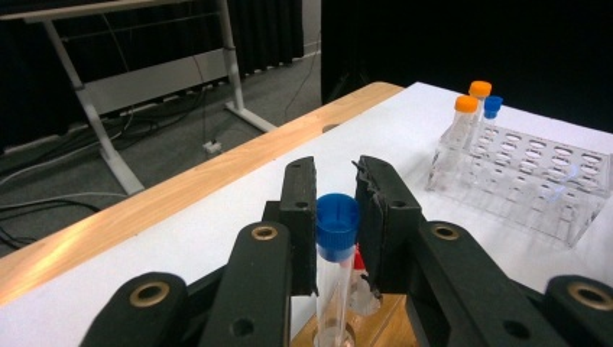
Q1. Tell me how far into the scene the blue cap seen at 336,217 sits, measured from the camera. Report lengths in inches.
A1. 3.7 inches

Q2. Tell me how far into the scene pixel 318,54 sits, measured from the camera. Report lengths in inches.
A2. 111.3 inches

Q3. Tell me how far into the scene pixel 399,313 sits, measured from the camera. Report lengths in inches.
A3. 9.8 inches

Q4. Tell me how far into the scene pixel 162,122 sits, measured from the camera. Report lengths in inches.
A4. 74.4 inches

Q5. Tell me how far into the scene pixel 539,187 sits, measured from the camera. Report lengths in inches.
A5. 12.1 inches

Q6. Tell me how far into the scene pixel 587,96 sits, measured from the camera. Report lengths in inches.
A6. 31.3 inches

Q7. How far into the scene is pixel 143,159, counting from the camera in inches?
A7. 62.5 inches

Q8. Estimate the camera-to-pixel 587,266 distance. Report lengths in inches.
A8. 11.7 inches

